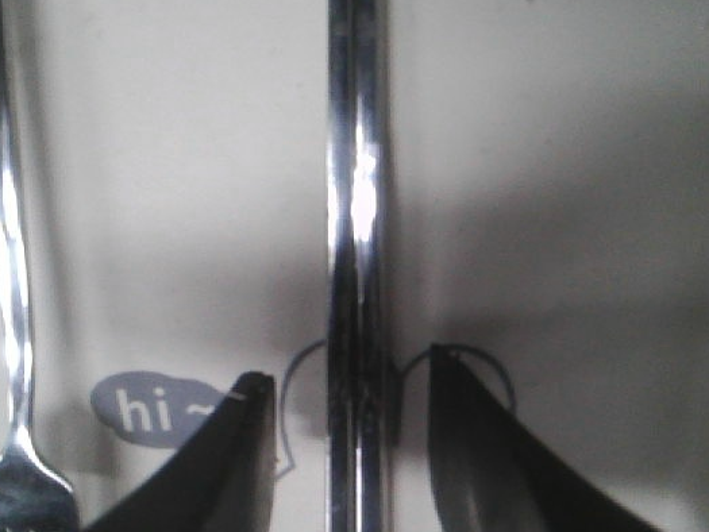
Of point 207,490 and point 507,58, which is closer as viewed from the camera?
point 207,490

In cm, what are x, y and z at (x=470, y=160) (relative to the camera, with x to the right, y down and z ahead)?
(2.1, -1.9, 11.8)

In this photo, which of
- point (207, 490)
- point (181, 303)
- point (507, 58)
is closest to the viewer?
point (207, 490)

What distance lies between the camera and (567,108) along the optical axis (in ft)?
0.372

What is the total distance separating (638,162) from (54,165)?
0.108m

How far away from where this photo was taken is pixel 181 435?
144mm

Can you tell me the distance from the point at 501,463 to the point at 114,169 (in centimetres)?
9.0

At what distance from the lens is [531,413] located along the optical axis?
13.1 cm

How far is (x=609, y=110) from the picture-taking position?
112 millimetres

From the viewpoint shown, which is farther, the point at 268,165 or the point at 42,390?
the point at 42,390

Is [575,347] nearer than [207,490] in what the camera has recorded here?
No

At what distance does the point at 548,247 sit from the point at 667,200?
2.1 centimetres

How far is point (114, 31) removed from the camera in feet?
0.393

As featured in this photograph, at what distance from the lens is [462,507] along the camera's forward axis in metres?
0.097

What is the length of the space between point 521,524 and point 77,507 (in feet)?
0.329

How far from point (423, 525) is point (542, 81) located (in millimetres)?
92

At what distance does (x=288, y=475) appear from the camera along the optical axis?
144 mm

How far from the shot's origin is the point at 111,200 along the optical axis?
0.130 metres

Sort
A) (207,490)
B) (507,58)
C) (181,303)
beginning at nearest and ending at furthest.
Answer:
(207,490) < (507,58) < (181,303)

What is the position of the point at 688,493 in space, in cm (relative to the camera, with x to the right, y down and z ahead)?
(6.3, 4.3, 13.0)

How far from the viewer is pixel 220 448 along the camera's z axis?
0.088 m

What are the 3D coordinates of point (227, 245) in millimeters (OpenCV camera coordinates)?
(-25, -4, 130)

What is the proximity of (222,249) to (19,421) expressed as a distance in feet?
0.183
